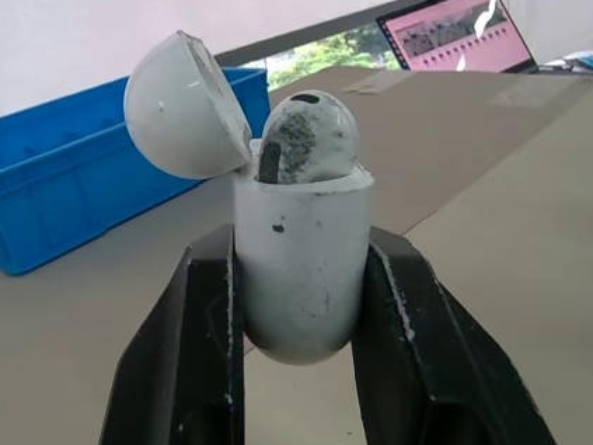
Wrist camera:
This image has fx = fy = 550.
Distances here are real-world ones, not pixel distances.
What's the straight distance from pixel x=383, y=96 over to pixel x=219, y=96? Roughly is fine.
63cm
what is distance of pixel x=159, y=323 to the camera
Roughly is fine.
7cm
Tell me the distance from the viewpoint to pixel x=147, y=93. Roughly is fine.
7cm
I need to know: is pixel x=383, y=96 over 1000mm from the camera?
No
